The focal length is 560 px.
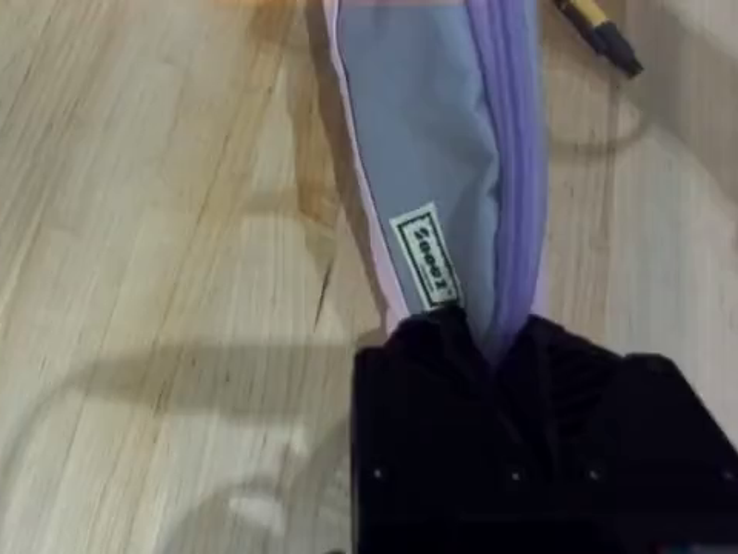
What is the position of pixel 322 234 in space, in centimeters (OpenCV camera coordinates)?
(-2.3, -2.0, 27.1)

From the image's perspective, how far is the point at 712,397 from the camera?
10.73 inches

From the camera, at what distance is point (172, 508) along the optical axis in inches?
9.09

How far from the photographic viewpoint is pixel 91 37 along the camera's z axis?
0.285 m

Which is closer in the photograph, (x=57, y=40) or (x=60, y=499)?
(x=60, y=499)

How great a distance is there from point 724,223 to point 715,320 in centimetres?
5.3

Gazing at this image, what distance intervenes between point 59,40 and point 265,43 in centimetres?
10.6

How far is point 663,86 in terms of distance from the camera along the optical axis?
317 mm

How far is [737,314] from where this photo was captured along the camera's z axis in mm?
286

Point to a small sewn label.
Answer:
(428, 257)

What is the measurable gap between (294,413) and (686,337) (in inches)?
7.57

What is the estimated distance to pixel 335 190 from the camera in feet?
0.912

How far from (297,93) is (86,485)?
0.687 ft

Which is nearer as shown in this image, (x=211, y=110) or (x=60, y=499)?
(x=60, y=499)

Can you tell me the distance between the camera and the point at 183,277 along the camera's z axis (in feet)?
0.844

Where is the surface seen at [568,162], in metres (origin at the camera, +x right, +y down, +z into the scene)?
(0.103, -0.060, 0.298)

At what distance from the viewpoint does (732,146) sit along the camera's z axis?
1.024 ft

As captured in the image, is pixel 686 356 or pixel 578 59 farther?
pixel 578 59
